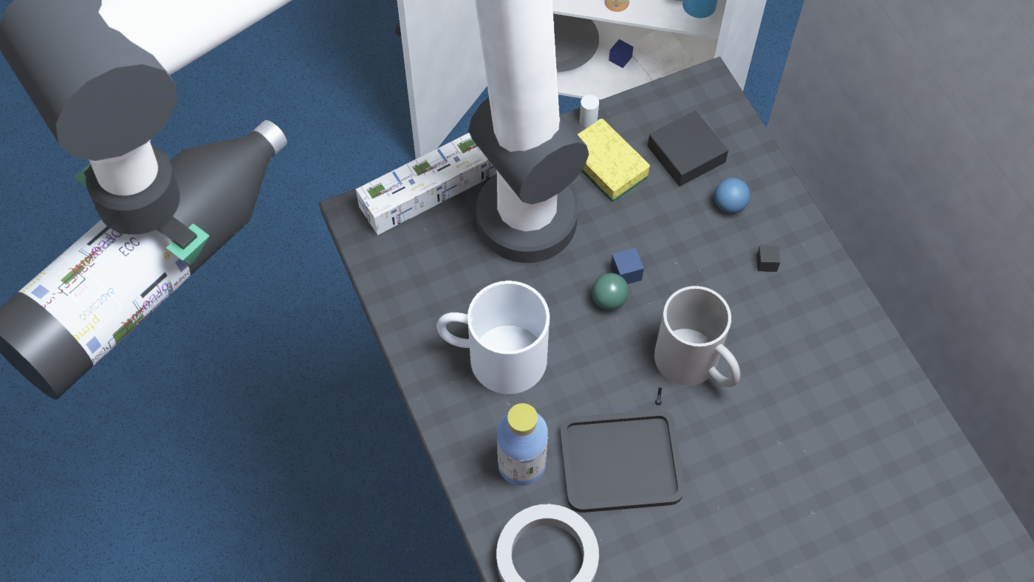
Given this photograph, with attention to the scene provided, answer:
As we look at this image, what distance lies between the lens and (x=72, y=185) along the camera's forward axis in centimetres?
266.6

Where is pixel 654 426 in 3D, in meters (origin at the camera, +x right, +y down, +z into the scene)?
(0.152, 0.150, 1.442)

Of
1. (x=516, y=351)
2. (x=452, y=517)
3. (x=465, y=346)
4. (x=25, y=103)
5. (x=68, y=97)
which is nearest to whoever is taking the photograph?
(x=68, y=97)

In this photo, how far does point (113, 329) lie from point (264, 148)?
0.720 ft

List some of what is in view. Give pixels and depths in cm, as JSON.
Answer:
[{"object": "box", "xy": [687, 148], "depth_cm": 158.7}, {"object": "cube", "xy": [768, 258], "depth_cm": 152.0}]

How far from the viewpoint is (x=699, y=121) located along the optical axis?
5.269ft

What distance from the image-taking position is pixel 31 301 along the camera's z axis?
1074 mm

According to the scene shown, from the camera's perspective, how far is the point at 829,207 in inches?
72.14

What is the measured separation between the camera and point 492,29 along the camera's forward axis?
1.194 metres

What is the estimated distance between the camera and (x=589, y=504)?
139.0 cm

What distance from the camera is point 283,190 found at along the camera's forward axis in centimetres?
266.2

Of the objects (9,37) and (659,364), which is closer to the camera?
(9,37)

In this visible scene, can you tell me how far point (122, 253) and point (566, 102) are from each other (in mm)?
1763

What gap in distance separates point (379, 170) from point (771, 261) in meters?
1.322

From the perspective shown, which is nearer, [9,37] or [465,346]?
[9,37]

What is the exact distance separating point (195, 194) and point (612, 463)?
0.552m

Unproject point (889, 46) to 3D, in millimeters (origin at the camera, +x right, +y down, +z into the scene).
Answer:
(439, -288, 1530)

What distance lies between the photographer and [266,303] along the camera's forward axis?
253.9 centimetres
